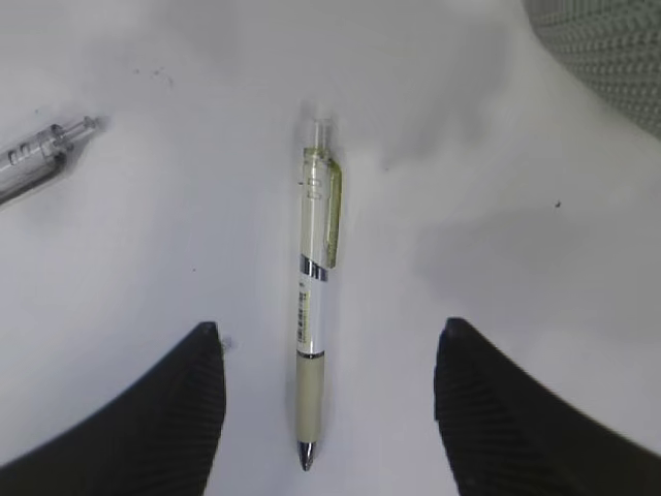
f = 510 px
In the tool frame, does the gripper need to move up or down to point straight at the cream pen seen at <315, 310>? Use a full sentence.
For pointing at the cream pen seen at <315, 310>, the required vertical shift in the gripper frame is down.
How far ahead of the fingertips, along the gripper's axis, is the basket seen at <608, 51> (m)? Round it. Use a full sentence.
In the gripper's forward direction, the gap from the tips to the basket seen at <608, 51> measures 0.06 m.
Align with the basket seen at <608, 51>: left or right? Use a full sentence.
The basket seen at <608, 51> is positioned to the gripper's right.
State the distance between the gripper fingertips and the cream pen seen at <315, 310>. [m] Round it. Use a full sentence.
Measured from the fingertips, the cream pen seen at <315, 310> is 0.09 m away.
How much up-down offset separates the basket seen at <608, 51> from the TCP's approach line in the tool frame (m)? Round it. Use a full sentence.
Seen from the wrist camera, the basket seen at <608, 51> sits off the gripper axis vertically, at 0.06 m up.
